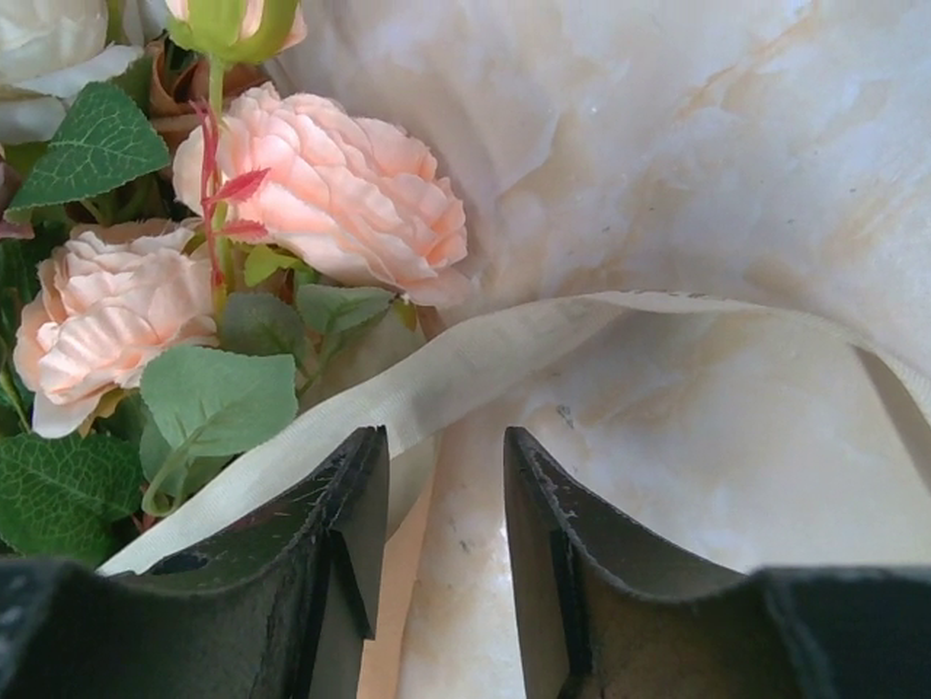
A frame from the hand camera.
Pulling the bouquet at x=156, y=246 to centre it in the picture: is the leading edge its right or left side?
right

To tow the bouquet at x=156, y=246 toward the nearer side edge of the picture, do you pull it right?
no

